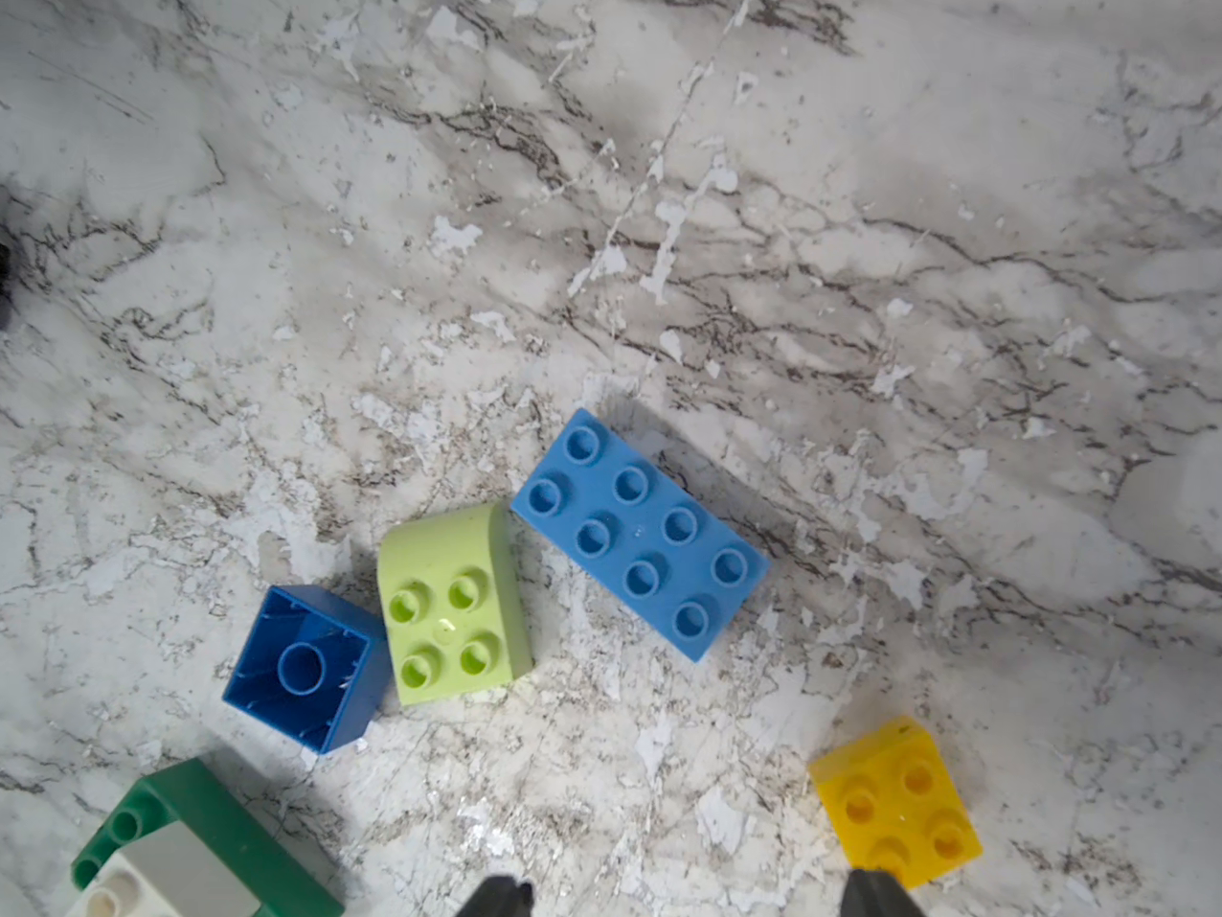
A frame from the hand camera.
Suppose the long green brick at 176,796 stays put and the lime brick at 444,561 is blown toward it. Would the lime brick at 444,561 drift to the right in the photo?
=> No
If this photo were flipped left-to-right, would the lime brick at 444,561 be to the right or left of the long green brick at 176,796?
=> Left
